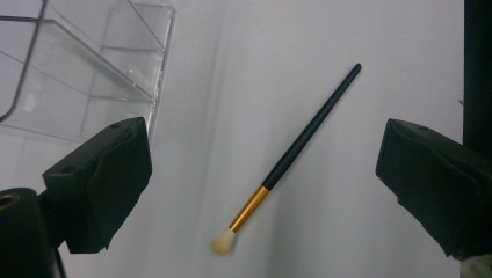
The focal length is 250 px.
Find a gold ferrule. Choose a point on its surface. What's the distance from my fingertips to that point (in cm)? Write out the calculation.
Where the fingertips would meet: at (257, 128), depth ≈ 10.8 cm
Gold ferrule: at (260, 194), depth ≈ 16.7 cm
Forward = object depth - fingertip depth = 16.7 - 10.8 = 5.9 cm
Right of the fingertips ≈ 0.5 cm
Down from the fingertips ≈ 4.1 cm
Straight-line distance = sqrt(forward^2 + right^2 + down^2) = sqrt(5.9^2 + 0.5^2 + 4.1^2) = 7.2 cm
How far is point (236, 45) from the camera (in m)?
0.196
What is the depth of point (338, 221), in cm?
16.4
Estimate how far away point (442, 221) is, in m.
0.068
